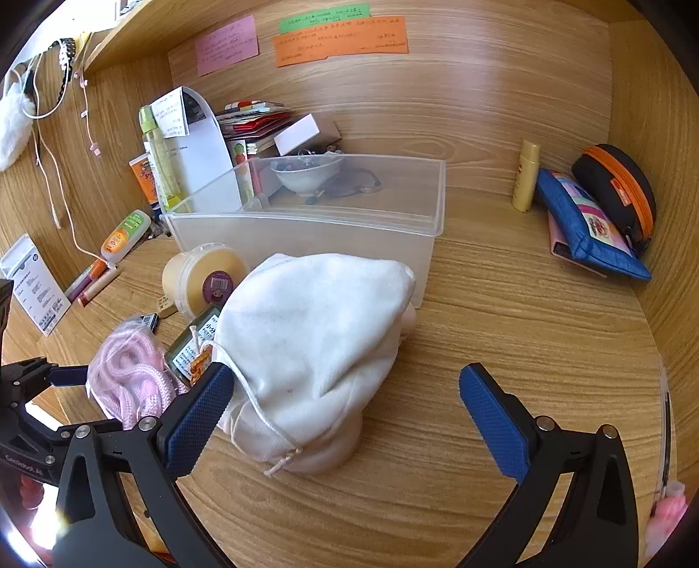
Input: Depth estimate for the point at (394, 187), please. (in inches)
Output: 11.7 inches
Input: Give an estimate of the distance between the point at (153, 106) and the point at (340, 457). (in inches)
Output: 19.0 inches
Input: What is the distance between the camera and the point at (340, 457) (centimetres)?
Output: 11.6 centimetres
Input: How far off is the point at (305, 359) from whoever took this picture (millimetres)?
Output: 108 millimetres
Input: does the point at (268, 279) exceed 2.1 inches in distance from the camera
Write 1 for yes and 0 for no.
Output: 1
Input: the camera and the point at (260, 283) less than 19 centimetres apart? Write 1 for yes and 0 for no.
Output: 1
